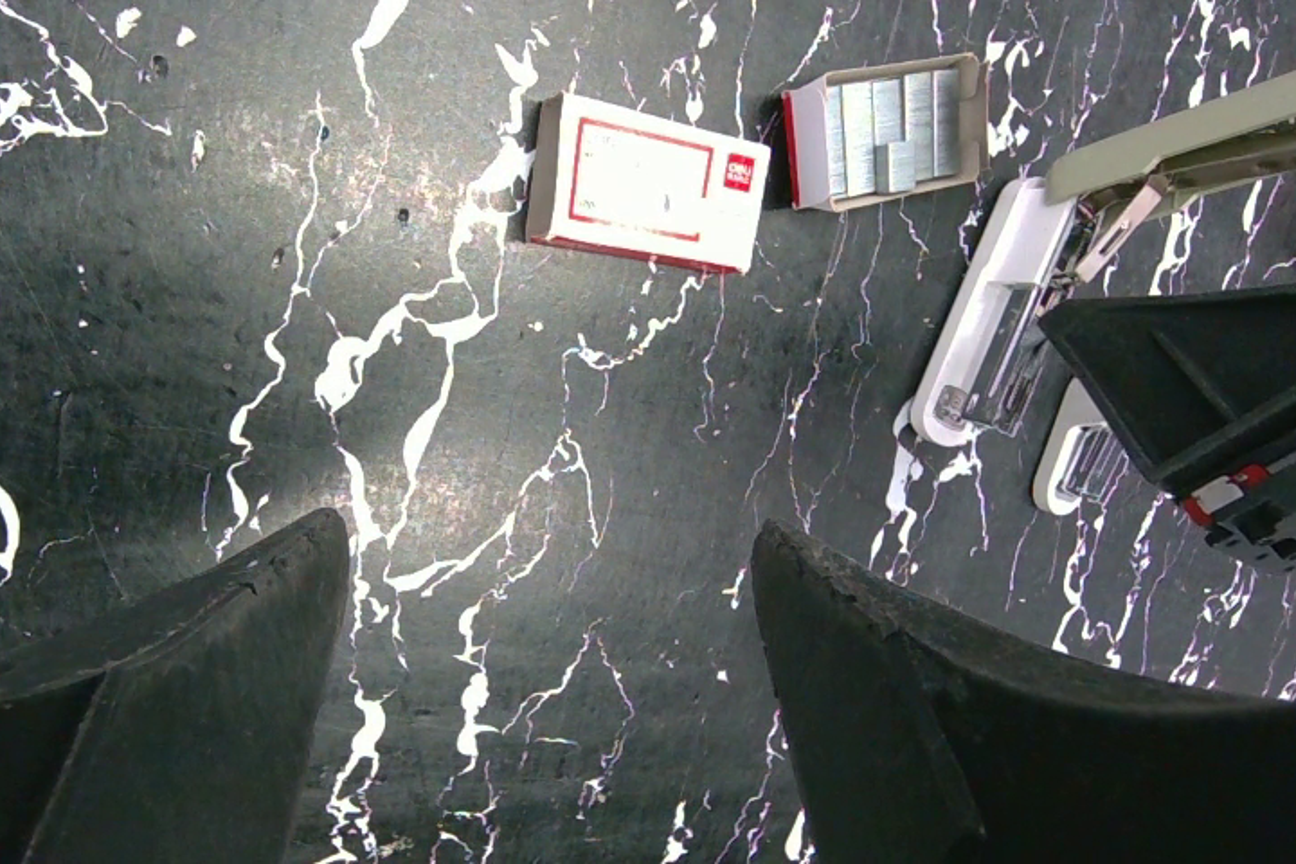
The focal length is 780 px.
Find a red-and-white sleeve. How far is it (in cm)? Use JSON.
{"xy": [645, 180], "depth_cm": 21.5}
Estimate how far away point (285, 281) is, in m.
0.197
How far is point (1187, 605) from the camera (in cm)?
42.4
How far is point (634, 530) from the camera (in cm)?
25.9
